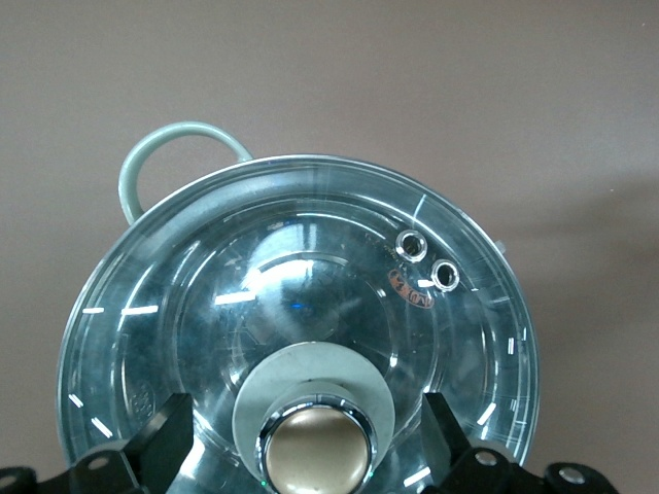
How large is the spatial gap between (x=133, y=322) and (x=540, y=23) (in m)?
0.388

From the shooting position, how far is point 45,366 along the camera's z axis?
0.319 metres

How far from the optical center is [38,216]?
313 millimetres

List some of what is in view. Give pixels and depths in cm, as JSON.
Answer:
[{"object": "brass knob", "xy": [314, 454], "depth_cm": 14.6}]

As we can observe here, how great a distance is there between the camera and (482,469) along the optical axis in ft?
0.327

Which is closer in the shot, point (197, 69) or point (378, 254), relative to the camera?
point (378, 254)

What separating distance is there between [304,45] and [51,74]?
198 millimetres

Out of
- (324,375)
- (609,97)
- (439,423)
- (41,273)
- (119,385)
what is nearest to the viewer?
(439,423)

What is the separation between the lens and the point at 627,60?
13.67 inches

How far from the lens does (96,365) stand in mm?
198

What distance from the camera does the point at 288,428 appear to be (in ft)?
0.481

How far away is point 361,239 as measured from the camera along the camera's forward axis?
8.92 inches

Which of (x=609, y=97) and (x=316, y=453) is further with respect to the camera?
(x=609, y=97)

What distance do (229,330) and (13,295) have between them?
0.680 feet

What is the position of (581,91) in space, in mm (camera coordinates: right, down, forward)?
(217, -140, 345)

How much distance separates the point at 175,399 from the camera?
0.465ft

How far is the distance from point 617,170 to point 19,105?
500mm

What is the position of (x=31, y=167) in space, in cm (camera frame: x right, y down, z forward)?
(-23.6, -6.6, 31.0)
